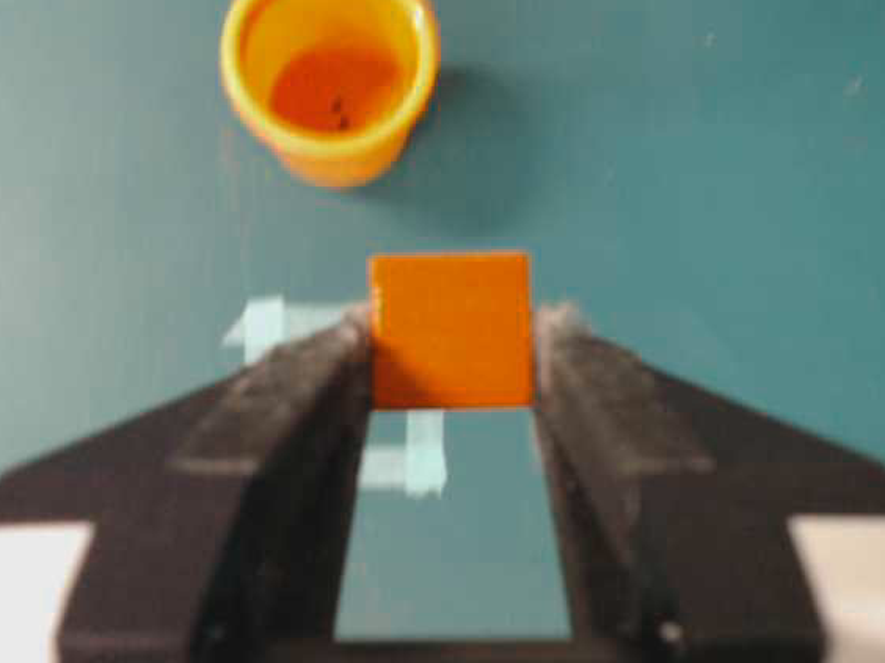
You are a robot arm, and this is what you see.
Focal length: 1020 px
Estimate the small orange block's real width, not how big it looks in the image. Reply in plain English.
roughly 2.4 centimeters

the depth at the small orange block? Reply in plain English.
15.4 centimeters or so.

